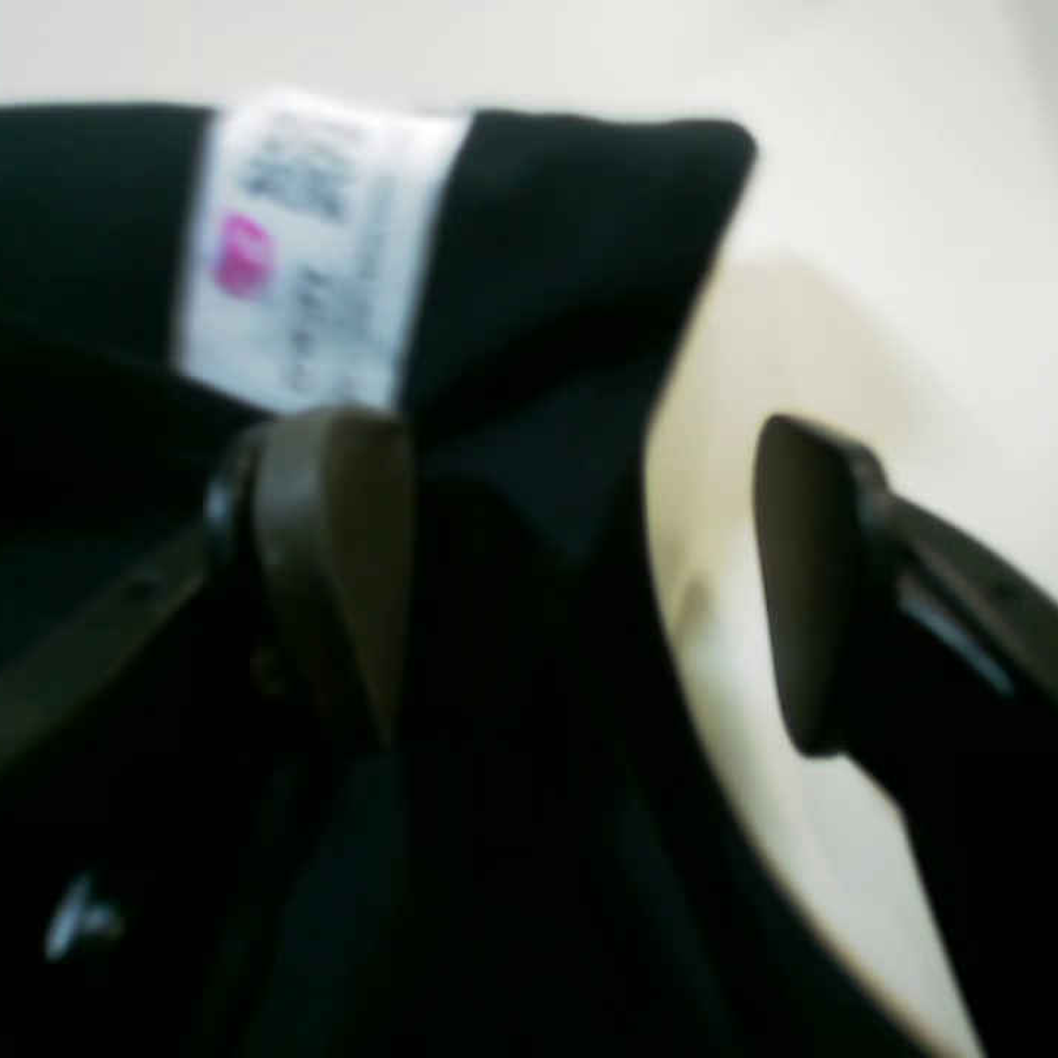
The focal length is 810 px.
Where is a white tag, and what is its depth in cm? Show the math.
Location: (321, 171)
Opposite edges: (193, 228), (425, 275)
Size in the image = √((425 - 193)² + (275 - 228)²) = 237 px
Actual size ≈ 3.2 cm
Depth = focal length × actual size / size in the image = 810 × 3.2 / 237 = 10.9 cm
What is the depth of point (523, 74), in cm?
16.1
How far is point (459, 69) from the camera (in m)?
0.161
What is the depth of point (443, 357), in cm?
11.1
